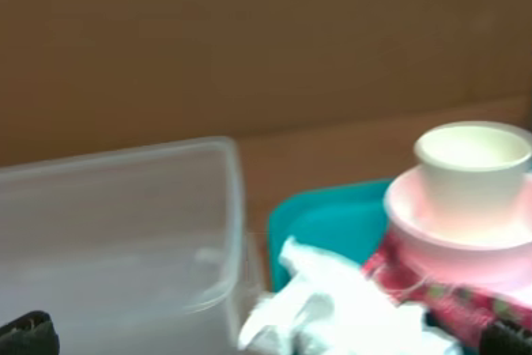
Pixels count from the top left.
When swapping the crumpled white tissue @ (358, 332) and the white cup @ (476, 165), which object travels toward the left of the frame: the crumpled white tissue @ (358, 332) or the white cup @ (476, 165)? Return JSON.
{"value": "the white cup"}
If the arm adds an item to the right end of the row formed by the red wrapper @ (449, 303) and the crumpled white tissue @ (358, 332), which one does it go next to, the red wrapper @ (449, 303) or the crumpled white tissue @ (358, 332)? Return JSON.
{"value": "the red wrapper"}
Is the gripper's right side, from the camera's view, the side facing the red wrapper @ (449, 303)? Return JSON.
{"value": "yes"}
